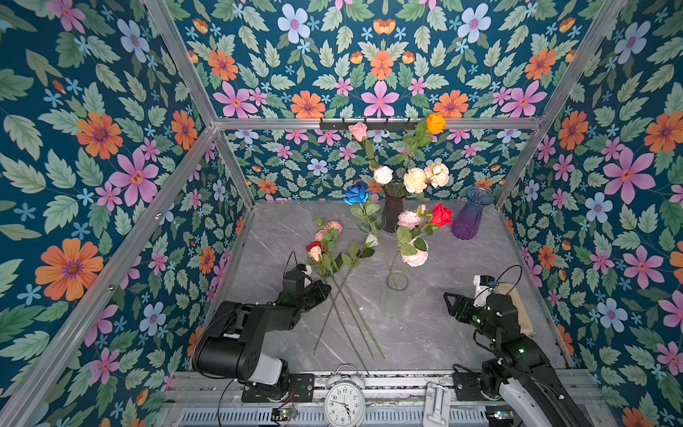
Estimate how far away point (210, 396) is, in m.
0.748
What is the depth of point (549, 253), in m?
0.949
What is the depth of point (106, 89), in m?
0.575
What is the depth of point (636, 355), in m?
0.652
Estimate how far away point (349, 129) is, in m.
0.856
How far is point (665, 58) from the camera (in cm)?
58.2
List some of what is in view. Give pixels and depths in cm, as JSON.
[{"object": "cream double-bloom flower stem", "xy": [416, 179], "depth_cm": 77.6}, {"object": "dark pink ribbed glass vase", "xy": [393, 192], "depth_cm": 93.0}, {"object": "pink double carnation stem", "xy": [413, 249], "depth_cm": 64.0}, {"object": "clear glass cup", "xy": [396, 284], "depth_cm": 79.2}, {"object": "yellow rose stem", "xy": [435, 122], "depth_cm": 86.1}, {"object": "red rose stem", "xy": [441, 216], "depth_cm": 59.5}]
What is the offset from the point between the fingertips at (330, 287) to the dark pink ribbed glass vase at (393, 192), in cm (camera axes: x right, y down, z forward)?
22.6, -34.1, -0.9
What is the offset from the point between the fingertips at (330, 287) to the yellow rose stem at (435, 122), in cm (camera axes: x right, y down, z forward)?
35.7, -56.1, -7.8
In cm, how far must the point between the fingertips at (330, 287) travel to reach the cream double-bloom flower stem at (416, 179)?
48.1
